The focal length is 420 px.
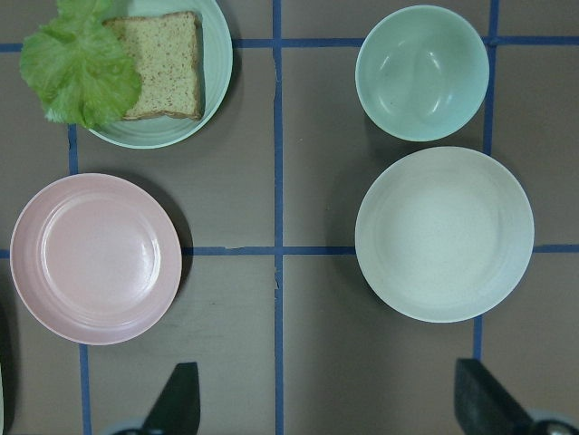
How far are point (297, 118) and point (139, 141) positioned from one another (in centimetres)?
18.5

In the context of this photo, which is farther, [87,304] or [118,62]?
[87,304]

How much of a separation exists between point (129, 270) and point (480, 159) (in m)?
0.43

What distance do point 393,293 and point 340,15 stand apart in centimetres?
32.6

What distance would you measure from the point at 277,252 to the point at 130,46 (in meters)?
0.29

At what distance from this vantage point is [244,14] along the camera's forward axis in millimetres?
481

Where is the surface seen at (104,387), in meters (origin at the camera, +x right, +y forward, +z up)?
(-0.230, 0.523, -0.212)

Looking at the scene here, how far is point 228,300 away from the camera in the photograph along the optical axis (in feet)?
1.68

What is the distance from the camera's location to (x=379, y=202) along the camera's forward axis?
492 mm

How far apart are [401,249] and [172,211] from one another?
27.8cm

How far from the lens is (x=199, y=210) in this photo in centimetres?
50.3

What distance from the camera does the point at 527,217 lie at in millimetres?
470

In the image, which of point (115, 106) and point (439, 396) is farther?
point (439, 396)

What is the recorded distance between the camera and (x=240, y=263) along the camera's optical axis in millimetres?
508

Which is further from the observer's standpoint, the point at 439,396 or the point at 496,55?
the point at 439,396

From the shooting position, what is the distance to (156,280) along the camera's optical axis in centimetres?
50.4

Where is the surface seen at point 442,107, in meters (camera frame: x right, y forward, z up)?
(0.174, 0.475, 0.125)

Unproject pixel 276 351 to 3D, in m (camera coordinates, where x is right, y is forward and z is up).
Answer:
(-0.016, 0.518, -0.165)

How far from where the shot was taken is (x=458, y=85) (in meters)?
0.47

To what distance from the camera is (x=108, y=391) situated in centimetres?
52.4

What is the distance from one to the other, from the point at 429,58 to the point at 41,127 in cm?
45.4
